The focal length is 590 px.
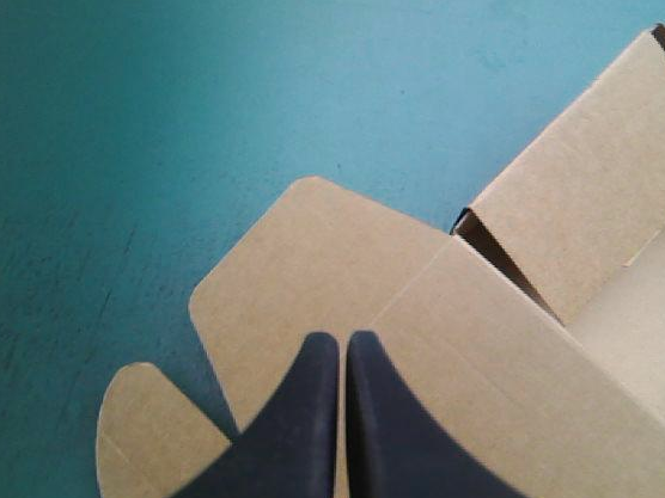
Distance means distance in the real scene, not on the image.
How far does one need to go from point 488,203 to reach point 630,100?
0.410ft

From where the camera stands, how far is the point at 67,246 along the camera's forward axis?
450mm

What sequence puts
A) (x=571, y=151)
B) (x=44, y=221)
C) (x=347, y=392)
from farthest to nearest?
(x=44, y=221) > (x=571, y=151) > (x=347, y=392)

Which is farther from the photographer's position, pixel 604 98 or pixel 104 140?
pixel 104 140

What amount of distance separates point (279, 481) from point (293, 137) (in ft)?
1.41

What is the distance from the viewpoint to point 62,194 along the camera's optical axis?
0.47 metres

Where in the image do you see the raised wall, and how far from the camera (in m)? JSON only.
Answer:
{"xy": [597, 188], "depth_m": 0.377}

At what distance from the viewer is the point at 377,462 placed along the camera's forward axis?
77 mm

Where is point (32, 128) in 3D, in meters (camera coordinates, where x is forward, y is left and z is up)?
(0.484, 0.246, 0.099)

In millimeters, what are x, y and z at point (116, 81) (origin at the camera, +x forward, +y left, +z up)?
(501, 184, 143)

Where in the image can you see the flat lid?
[311, 260]

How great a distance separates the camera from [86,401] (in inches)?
16.22

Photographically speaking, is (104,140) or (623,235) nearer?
(623,235)

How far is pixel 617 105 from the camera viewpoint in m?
0.38

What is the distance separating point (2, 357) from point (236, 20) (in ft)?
1.09

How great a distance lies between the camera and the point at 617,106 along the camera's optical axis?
38.0 centimetres

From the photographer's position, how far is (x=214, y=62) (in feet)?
1.67

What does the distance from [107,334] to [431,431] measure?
38.7 cm

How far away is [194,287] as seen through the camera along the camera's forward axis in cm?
43.9
